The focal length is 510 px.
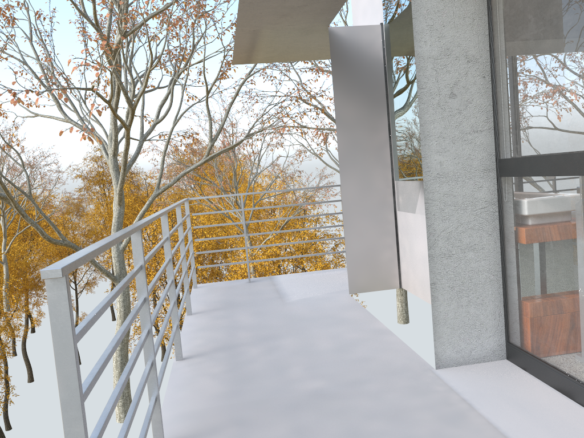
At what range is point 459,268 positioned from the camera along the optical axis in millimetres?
2668

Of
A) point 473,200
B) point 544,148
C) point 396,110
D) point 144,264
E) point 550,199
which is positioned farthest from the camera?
point 544,148

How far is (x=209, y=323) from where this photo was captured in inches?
155

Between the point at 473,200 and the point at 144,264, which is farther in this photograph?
the point at 473,200

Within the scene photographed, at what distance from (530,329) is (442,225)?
25.3 inches

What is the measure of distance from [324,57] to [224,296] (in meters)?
2.72

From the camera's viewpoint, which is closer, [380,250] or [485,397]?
[485,397]

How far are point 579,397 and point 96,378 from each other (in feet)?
6.56

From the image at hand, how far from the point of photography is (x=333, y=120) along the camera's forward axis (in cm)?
1923

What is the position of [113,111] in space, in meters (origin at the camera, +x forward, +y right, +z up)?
(12.39, -4.38, 2.51)

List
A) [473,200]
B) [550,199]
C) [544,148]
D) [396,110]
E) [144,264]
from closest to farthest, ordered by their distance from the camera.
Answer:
[144,264], [550,199], [473,200], [396,110], [544,148]

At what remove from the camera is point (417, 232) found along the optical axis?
4.05 meters

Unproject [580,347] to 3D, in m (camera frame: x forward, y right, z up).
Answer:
(2.03, 1.16, -0.54)

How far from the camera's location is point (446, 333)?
2.68 meters

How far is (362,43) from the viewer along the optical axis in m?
4.34

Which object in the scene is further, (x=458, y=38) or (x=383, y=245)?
(x=383, y=245)

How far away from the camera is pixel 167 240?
3.06m

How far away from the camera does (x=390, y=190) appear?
446 cm

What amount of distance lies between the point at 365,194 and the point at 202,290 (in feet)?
6.50

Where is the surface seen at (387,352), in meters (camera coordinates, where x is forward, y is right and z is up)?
(2.99, 0.56, -0.82)

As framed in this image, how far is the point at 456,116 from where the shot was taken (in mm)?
2610

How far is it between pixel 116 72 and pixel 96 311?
12619mm

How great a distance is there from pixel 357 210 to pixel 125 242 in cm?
1254
